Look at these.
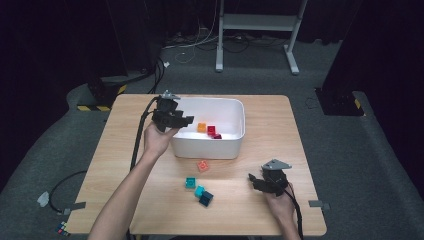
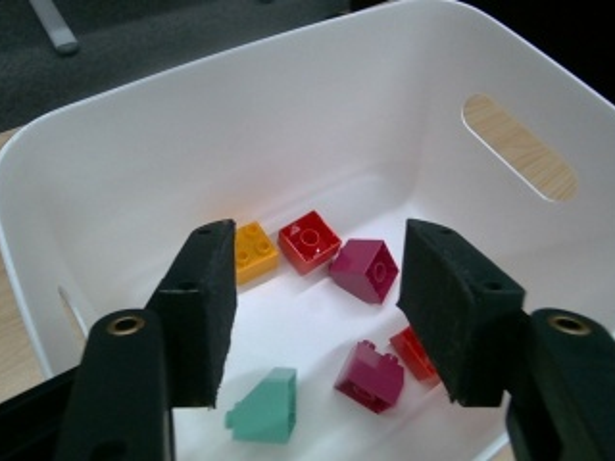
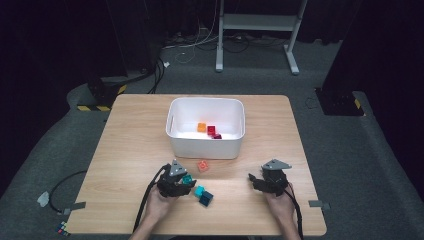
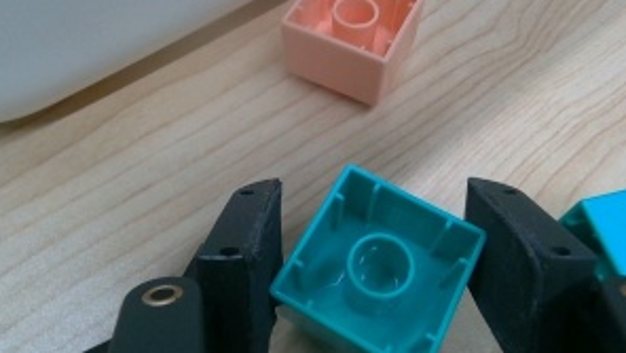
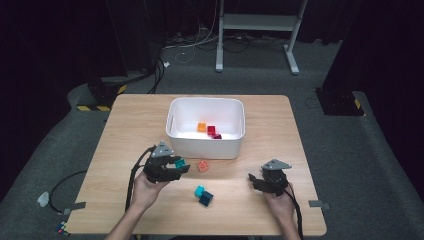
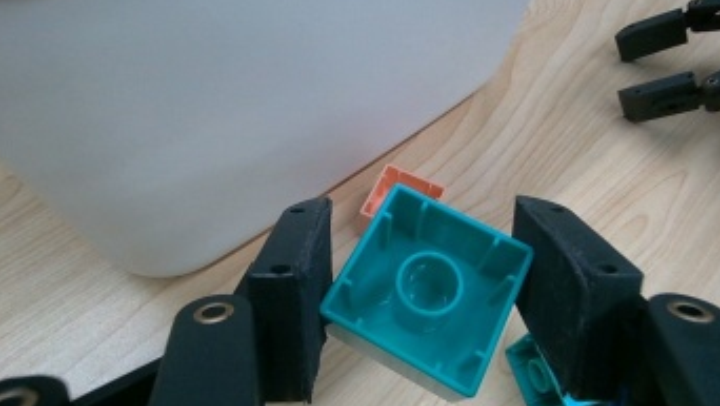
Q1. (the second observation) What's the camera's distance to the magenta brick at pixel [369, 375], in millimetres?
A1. 239

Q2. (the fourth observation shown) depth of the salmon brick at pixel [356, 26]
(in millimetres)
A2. 128

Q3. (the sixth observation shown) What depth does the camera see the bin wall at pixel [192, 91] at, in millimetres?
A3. 122

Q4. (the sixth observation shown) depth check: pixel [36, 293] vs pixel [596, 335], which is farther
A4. pixel [36, 293]

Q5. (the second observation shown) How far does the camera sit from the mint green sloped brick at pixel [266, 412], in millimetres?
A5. 227

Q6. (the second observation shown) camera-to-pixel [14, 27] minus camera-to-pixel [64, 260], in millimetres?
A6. 1094

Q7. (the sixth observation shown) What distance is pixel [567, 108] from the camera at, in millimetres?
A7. 284

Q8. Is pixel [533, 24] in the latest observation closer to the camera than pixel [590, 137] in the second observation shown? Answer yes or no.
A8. No.

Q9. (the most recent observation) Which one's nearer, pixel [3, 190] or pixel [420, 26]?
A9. pixel [420, 26]

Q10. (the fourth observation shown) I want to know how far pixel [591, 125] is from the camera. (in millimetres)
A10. 140

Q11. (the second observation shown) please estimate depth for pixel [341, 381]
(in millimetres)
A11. 240

